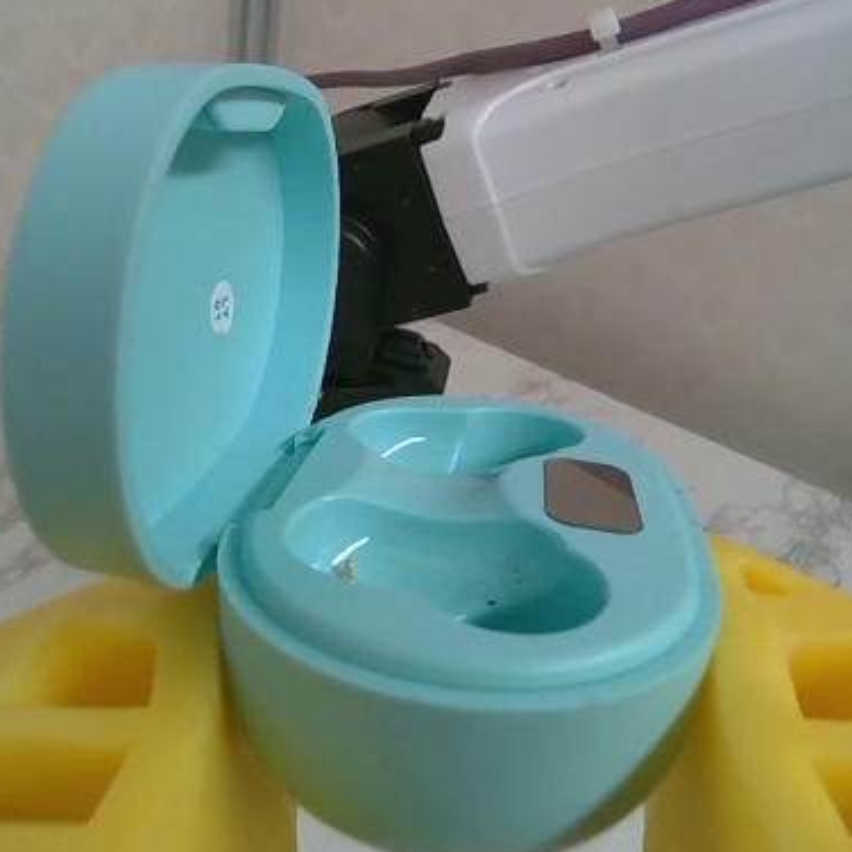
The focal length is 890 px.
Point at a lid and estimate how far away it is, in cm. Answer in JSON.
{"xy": [173, 320], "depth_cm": 8.6}
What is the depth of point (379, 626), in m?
0.063
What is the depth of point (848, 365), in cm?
70.4
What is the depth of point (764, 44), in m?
0.237
